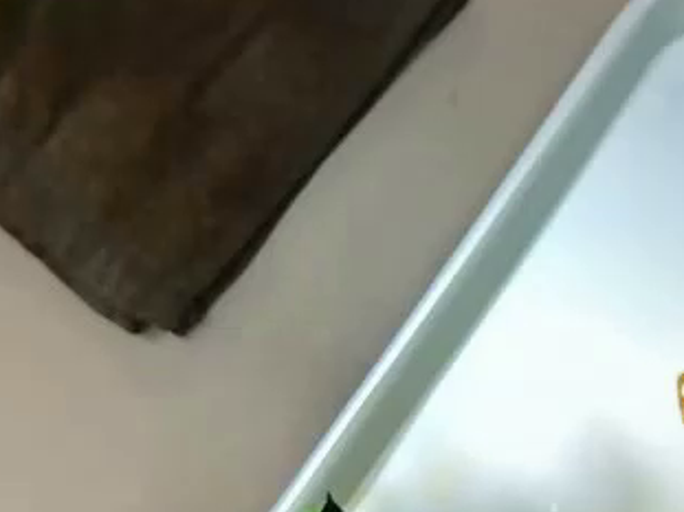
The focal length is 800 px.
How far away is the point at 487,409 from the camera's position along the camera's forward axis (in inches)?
9.48

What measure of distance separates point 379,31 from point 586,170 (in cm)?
8.2

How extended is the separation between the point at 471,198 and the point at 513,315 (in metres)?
0.040

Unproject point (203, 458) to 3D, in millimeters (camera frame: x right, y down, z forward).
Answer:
(-45, 64, 247)

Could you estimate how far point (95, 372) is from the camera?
10.08 inches

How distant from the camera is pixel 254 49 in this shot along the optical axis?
26.4cm

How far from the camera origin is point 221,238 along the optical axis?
250 mm

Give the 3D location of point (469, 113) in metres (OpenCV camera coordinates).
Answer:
(0.042, -0.047, 0.260)

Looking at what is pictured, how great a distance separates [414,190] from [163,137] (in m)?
0.084

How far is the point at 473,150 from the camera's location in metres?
0.257

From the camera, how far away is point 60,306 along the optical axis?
0.262 metres

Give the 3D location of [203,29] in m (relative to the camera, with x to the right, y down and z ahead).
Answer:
(-0.048, -0.078, 0.267)

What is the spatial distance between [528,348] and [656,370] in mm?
42

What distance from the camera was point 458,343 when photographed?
0.798 ft

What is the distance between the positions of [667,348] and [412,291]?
0.084 m

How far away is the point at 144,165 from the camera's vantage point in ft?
0.841

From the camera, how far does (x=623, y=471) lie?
23.3cm

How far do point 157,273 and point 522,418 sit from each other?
0.122 metres
